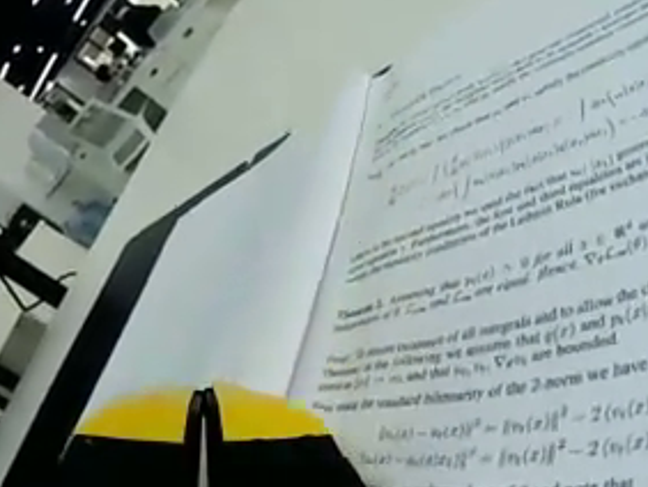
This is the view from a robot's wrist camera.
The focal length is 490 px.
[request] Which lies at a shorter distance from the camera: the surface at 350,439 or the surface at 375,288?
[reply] the surface at 350,439
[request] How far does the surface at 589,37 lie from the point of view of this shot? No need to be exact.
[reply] approx. 116 mm
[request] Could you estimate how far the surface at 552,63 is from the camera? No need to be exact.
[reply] approx. 124 mm
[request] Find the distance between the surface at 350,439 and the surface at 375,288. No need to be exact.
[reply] approx. 42 mm
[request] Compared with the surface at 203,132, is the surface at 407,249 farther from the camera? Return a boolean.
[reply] false
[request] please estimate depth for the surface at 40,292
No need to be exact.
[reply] approx. 542 mm
